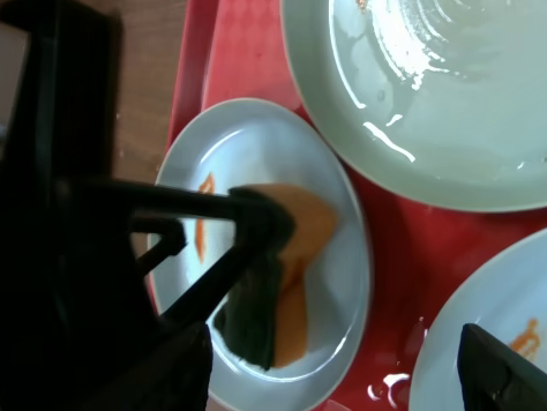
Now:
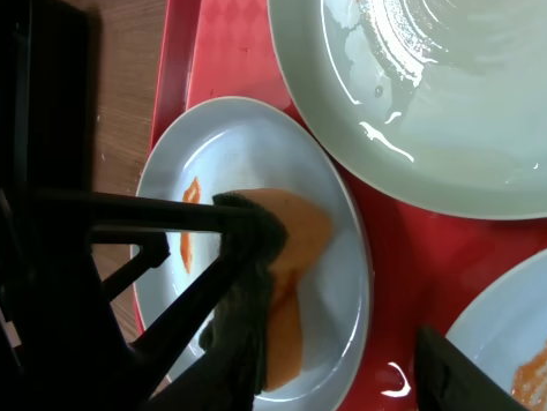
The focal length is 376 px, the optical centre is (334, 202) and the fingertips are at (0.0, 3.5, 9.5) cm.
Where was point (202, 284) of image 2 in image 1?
[221, 266]
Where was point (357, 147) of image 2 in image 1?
[361, 146]
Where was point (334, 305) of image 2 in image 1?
[337, 291]
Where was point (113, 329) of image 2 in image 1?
[147, 298]
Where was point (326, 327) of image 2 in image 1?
[329, 312]
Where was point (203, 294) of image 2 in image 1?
[221, 276]
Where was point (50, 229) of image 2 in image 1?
[98, 210]
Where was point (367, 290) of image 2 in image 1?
[368, 278]
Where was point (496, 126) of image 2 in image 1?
[486, 128]
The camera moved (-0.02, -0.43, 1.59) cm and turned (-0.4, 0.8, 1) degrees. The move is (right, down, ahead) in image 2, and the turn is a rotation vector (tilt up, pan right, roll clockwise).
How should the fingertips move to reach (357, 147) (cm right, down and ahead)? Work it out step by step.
In image 1: (361, 146)
Lens distortion: small
With the camera's turn undone = (361, 146) rotated by (0.4, -0.8, -1) degrees = (355, 143)
Disparity in y = 143 - 147 = -4 px, too small to triangulate
Estimated depth ≈ 16.2 cm
Right of the camera = (x - centre x) × depth / focal length = (357 - 334) × 16.2 / 376 = 1.0 cm
Down from the camera = (y - centre y) × depth / focal length = (147 - 202) × 16.2 / 376 = -2.4 cm
From the fingertips = (right, down, depth) - fingertips = (1.0, -2.4, 16.2) - (0.0, 3.5, 9.5) = (1.0, -5.9, 6.7) cm
Would closing now pinch that exact spot? no
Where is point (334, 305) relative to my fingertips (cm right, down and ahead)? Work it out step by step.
In image 1: (337, 291)
Lens distortion: small
With the camera's turn undone = (337, 291) rotated by (0.4, -0.8, -1) degrees = (333, 288)
Disparity in y = 288 - 305 = -17 px
Pixels from centre = 288 - 202 = 86 px
Depth = (focal length × move down - pixels from centre × move ahead) / disparity = (376 × (-0.43) - 86 × 1.59) / (-17) = (-161.68 - 136.74) / (-17) = -298.42 / (-17) = 17.6 cm
Right of the camera = (x - centre x) × depth / focal length = (334 - 334) × 17.6 / 376 = 0.0 cm
Down from the camera = (y - centre y) × depth / focal length = (305 - 202) × 17.6 / 376 = 4.8 cm
From the fingertips = (right, down, depth) - fingertips = (0.0, 4.8, 17.6) - (0.0, 3.5, 9.5) = (0.0, 1.3, 8.1) cm
Would closing now pinch that exact spot? no
